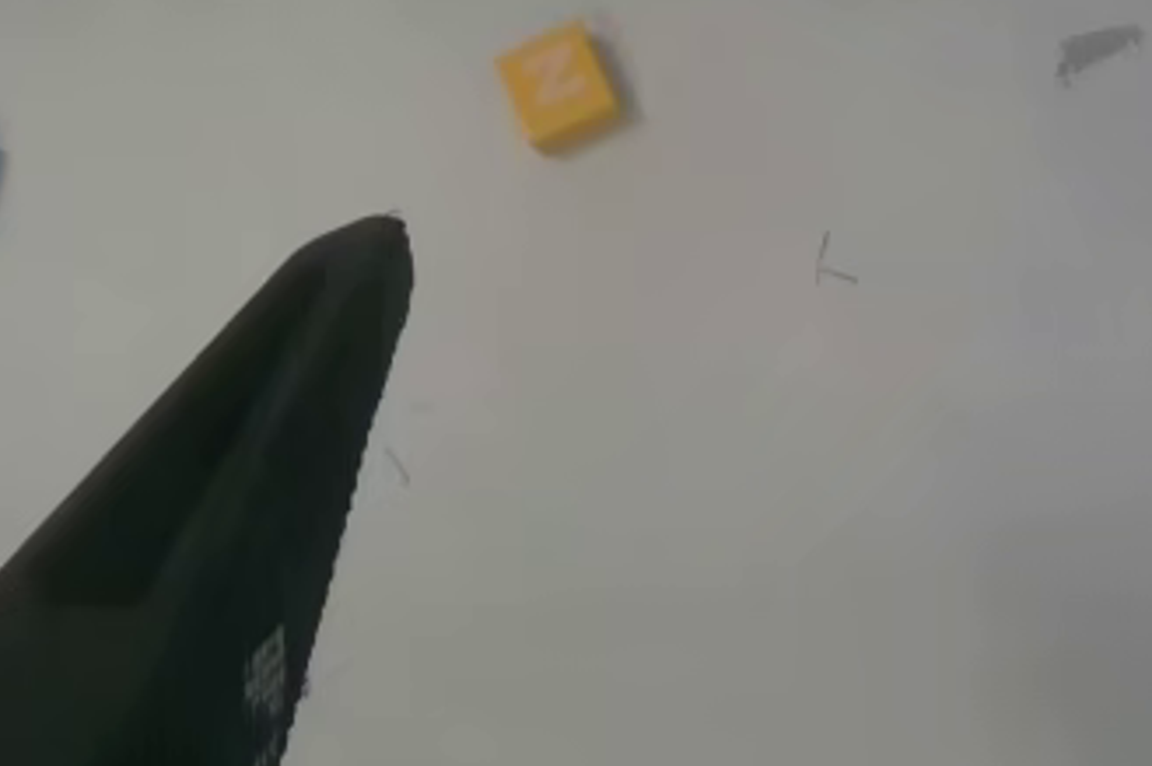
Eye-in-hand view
How much is the width of the yellow tile?
(A) 1.1 inches
(B) 2.2 inches
A
Say the depth of the yellow tile.
(A) 6.6 inches
(B) 13.5 inches
(C) 3.3 inches
(D) 27.5 inches
B
